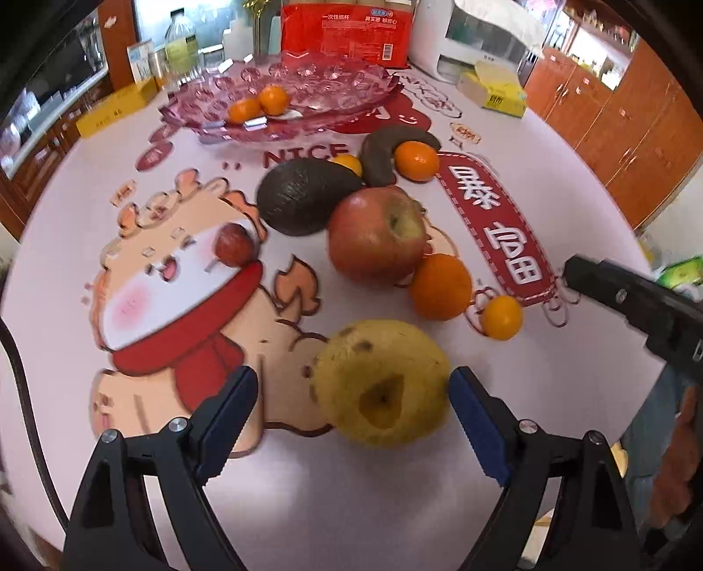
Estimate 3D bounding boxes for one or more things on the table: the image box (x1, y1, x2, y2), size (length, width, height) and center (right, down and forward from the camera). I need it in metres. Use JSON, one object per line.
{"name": "red apple", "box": [328, 186, 426, 286], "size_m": [0.058, 0.052, 0.058], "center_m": [0.015, -0.025, 0.176]}
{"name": "red apple", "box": [214, 223, 256, 267], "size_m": [0.026, 0.025, 0.027], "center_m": [-0.083, -0.025, 0.180]}

